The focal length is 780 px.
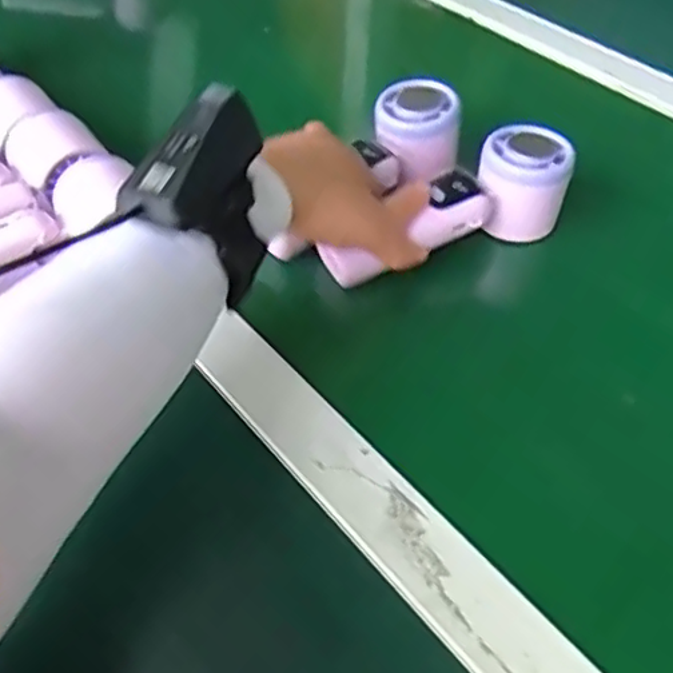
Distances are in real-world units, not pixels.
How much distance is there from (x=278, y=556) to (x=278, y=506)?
0.04 m

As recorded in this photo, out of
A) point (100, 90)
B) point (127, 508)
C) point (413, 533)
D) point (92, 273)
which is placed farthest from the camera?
point (100, 90)

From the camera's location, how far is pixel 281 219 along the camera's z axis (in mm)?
382

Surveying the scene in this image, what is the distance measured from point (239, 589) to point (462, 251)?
0.26 meters

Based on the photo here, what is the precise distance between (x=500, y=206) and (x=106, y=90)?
2.594ft

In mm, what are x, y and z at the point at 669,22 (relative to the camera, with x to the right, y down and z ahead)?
(394, -372, 941)

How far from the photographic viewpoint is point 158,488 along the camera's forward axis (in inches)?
16.32

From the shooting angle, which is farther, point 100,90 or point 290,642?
point 100,90

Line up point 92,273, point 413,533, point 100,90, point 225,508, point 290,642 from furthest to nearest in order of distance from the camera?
point 100,90 → point 290,642 → point 225,508 → point 413,533 → point 92,273

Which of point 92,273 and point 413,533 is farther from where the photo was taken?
point 413,533

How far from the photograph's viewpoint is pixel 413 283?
493 millimetres

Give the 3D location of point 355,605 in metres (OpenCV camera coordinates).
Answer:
(0.013, 0.180, 0.516)

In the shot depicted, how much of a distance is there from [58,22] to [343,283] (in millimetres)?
644

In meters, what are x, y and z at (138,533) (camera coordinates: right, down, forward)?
(-0.108, 0.108, 0.419)

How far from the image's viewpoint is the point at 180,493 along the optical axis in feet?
1.40

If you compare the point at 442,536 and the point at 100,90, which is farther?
the point at 100,90

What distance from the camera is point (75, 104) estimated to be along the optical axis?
1045mm

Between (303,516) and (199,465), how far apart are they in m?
0.09

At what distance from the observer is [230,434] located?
0.43 meters

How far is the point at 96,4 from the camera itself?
874 mm

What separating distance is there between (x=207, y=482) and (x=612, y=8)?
813mm

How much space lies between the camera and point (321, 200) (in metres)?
0.42

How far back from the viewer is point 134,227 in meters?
0.30
